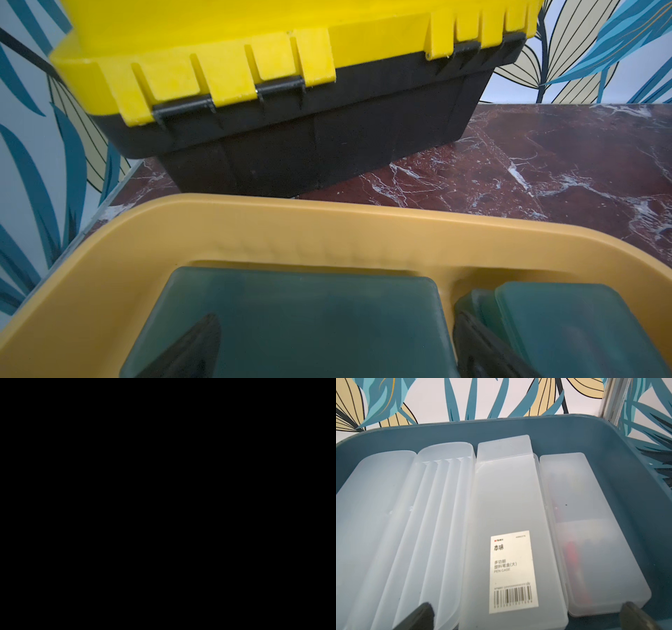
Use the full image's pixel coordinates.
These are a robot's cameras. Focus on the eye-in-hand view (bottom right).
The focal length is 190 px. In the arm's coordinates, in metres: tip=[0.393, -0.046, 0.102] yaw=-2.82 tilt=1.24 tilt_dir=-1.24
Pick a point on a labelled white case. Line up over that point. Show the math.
Labelled white case: pixel (508, 527)
Where the gripper would land: (527, 628)
Offset right in the picture ≈ -0.017 m
Offset up in the picture ≈ 0.072 m
Picture right, in the arm's axes = (cos(yaw), sin(yaw)) = (cos(-2.82), sin(-2.82)) = (-0.949, -0.316)
Picture up, in the arm's axes = (-sin(yaw), cos(yaw)) = (0.316, -0.949)
Move = offset right × picture right + offset up × picture up = -0.017 × (-0.949, -0.316) + 0.072 × (0.316, -0.949) = (0.039, -0.063) m
Target = tip + move = (0.393, -0.046) + (0.039, -0.063) = (0.432, -0.109) m
Distance to move = √(0.039² + (-0.063)²) = 0.074 m
Lined up to begin with (within 0.02 m)? 0.074 ≥ 0.02, so no
